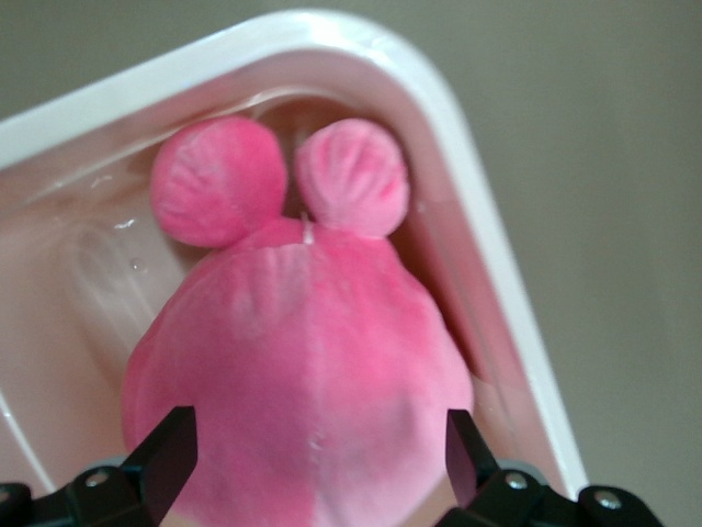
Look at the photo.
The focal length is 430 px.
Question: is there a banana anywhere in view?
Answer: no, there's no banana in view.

Question: Would you say the box at x=461, y=143 or the spot at x=15, y=248 is farther from the camera?
Answer: The spot at x=15, y=248

Question: Is the spot at x=633, y=456 out past 80 centimetres from the camera?
Answer: No

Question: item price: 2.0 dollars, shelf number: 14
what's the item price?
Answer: the item price is 2.0 dollars.

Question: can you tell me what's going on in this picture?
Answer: a pink plush toy with two round bumps sits in a white bin, with two black gripper fingers at the bottom of the view.

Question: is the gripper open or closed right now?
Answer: open

